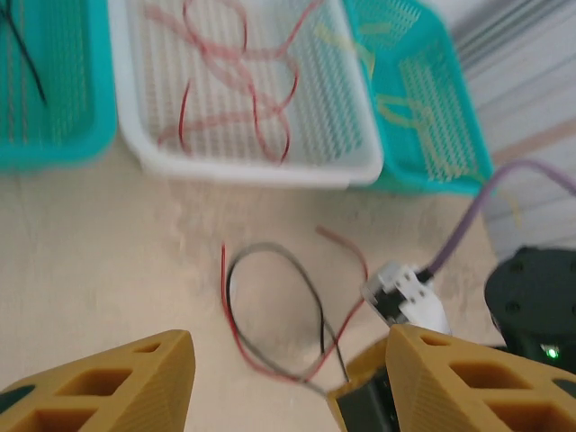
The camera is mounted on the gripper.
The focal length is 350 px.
(1) how far left right up down to get on the teal basket near (65, 130)
1) 6.5 inches to the left / 0.5 inches up
2) 6.5 inches to the right / 0.5 inches up
Solution: 1
(2) What distance along the pointing axis separates the jaws from the white basket near (335, 146)?
1) 13.2 inches
2) 25.0 inches
Solution: 1
(3) Which side of the fingers is the white basket near (335, 146) on, and how far over?
1) 2.2 inches to the right
2) 2.2 inches to the left
Solution: 1
